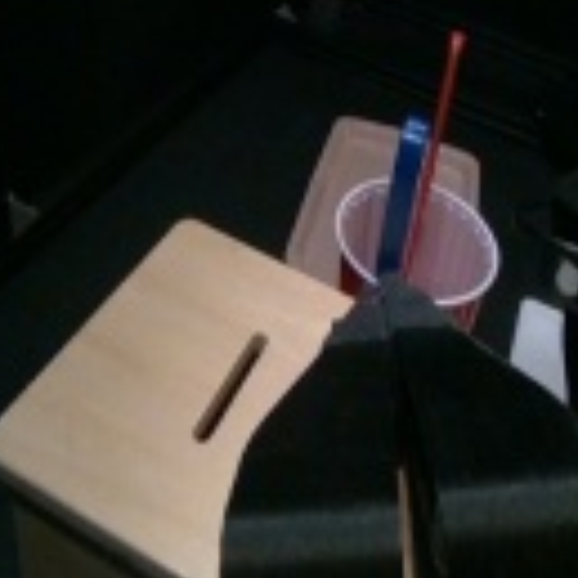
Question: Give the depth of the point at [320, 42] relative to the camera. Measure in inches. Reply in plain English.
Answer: 30.8 in.

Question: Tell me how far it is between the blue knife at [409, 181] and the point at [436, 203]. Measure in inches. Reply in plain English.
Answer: I get 3.8 in.

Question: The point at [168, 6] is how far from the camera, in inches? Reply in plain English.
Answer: Approximately 24.9 in.

